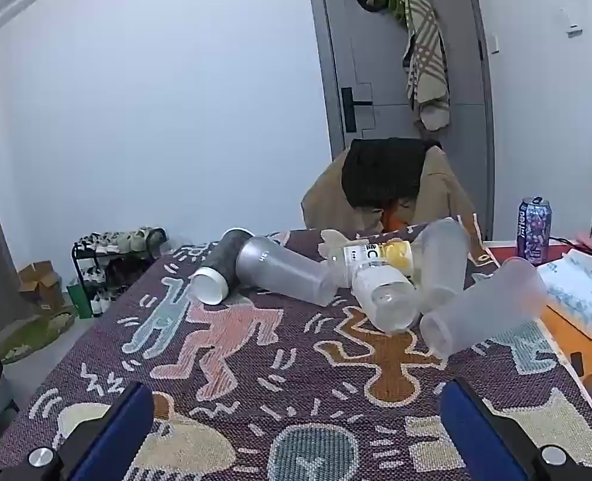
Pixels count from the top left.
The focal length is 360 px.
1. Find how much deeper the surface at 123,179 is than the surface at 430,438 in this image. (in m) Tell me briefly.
About 1.8 metres further away.
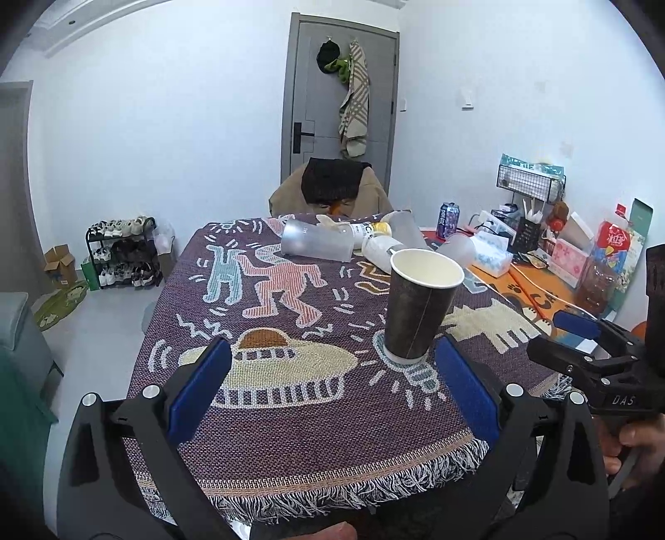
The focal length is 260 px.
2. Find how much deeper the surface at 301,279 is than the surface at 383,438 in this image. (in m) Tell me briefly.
About 0.3 metres further away.
